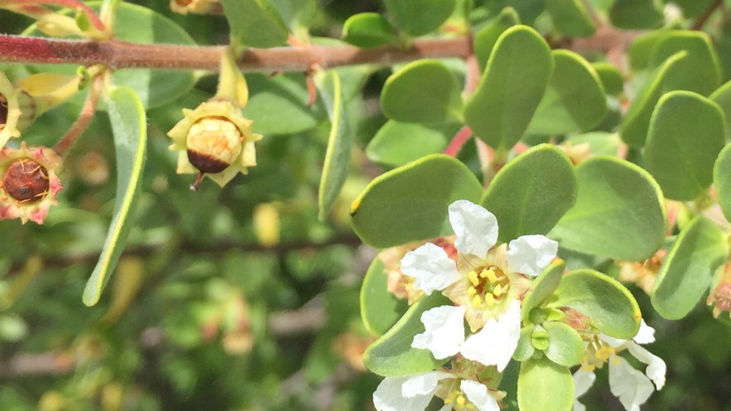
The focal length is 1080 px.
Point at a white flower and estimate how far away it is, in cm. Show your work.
Pixel: (477, 286)
Opposite edges: (461, 353), (491, 214)
Size in the image = √((491 - 461)² + (353 - 214)²) = 142 px
Real size ≈ 1.3 cm
Depth = focal length · real size / size in the image = 1080 · 1.3 / 142 = 9.9 cm
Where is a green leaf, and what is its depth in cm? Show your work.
Pixel: (126, 181)
Opposite edges: (96, 302), (132, 91)
Size in the image = √((132 - 96)² + (302 - 91)²) = 214 px
Real size ≈ 2.0 cm
Depth = focal length · real size / size in the image = 1080 · 2.0 / 214 = 10.1 cm
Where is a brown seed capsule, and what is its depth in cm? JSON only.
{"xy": [212, 144], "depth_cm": 10.3}
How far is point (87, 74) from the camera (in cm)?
10.6
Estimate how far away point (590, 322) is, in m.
0.10
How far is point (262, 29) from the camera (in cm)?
10.9
